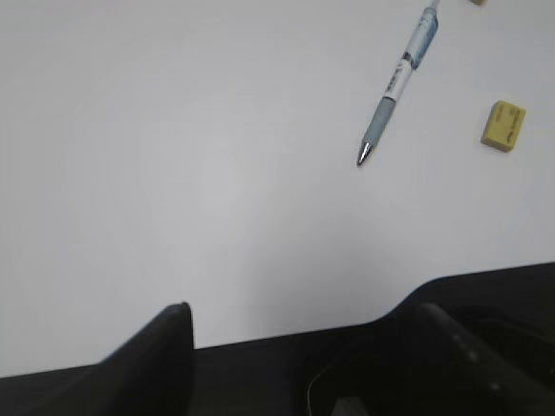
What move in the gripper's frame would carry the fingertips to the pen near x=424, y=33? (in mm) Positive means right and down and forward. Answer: (98, -70, 282)
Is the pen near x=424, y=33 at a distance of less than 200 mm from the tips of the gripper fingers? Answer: Nope.
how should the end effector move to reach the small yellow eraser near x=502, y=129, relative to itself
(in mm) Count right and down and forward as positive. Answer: (151, -6, 241)
